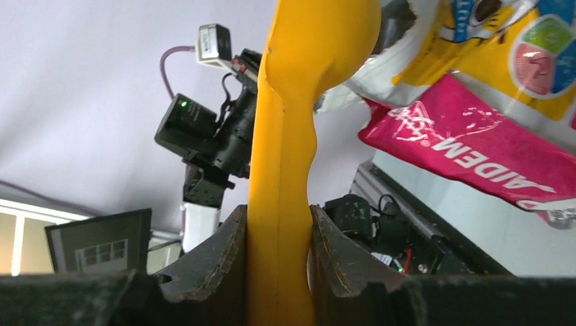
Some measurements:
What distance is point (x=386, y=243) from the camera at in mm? In this image, the depth of point (x=386, y=243) is roughly 574 mm.
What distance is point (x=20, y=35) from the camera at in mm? In this image, the depth of point (x=20, y=35) is roughly 715 mm.
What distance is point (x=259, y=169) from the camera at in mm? In this image, the depth of point (x=259, y=169) is roughly 120 mm.
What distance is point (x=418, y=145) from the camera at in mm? In this image, the depth of point (x=418, y=145) is roughly 335 mm.
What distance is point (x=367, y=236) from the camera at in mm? In this image, the depth of point (x=367, y=236) is roughly 544 mm.
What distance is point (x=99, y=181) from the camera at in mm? In this image, the depth of point (x=99, y=181) is roughly 833 mm.
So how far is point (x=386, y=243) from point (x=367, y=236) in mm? Measured point to point, point (x=386, y=243) and point (x=367, y=236) are 50 mm apart.
